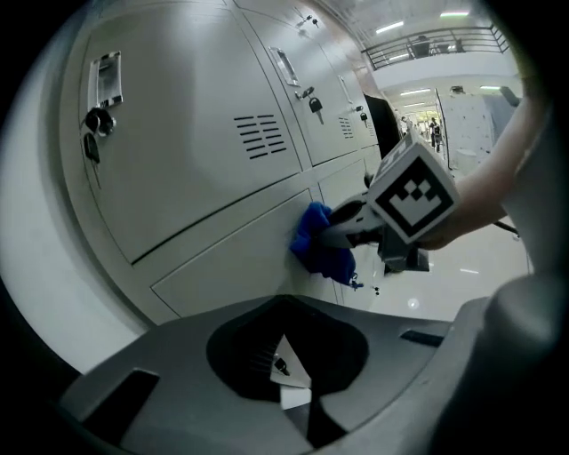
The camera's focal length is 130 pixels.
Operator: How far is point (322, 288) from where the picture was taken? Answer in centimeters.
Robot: 29.3 centimeters
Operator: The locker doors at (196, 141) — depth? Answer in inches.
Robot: 4.5 inches
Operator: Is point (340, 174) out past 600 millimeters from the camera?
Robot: no
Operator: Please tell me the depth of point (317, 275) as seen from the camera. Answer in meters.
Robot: 0.274 meters
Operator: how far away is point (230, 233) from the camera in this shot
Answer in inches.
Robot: 5.9 inches
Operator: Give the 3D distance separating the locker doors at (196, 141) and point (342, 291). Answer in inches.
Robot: 19.1 inches
